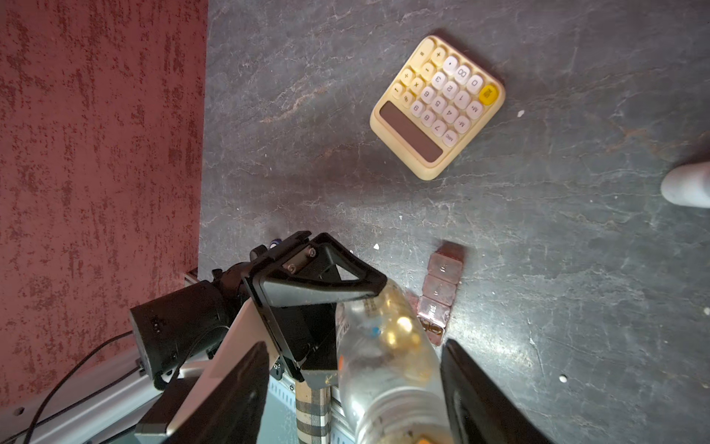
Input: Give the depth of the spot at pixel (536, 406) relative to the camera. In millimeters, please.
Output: 295 mm
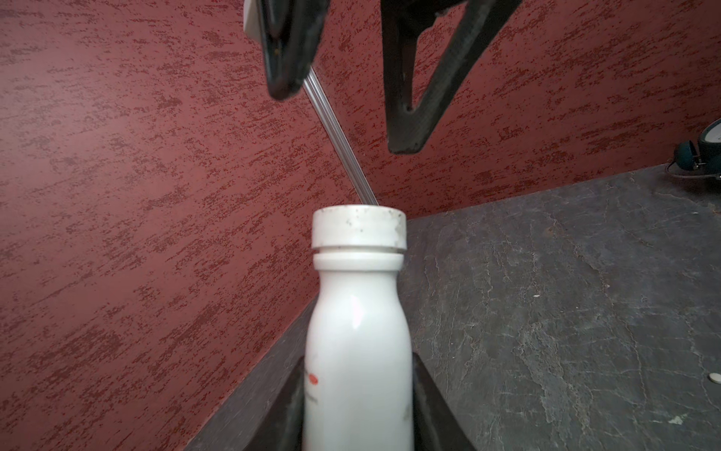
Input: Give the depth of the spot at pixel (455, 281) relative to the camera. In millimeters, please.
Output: 396 mm
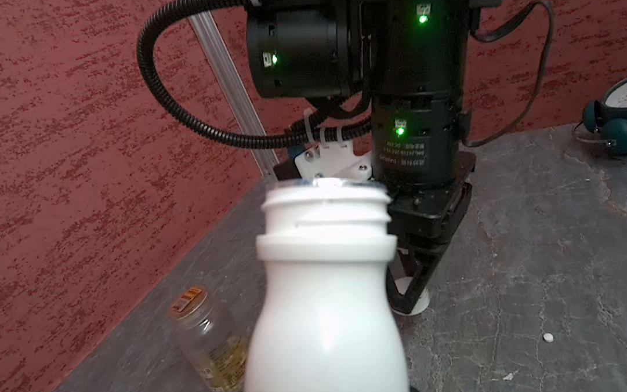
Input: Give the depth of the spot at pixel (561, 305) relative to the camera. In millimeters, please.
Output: 308 mm
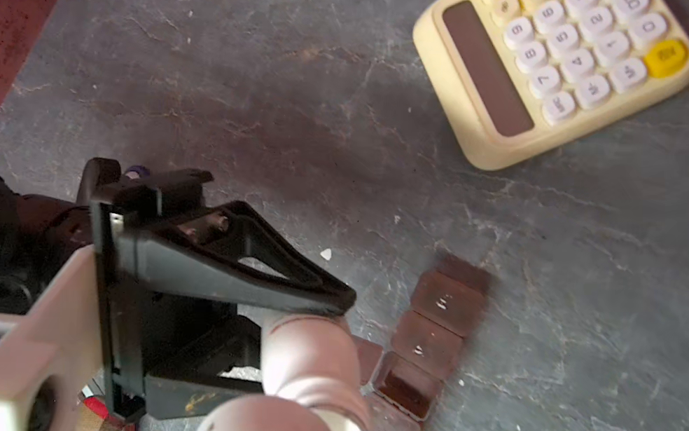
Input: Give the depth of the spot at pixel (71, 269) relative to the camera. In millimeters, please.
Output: 167 mm
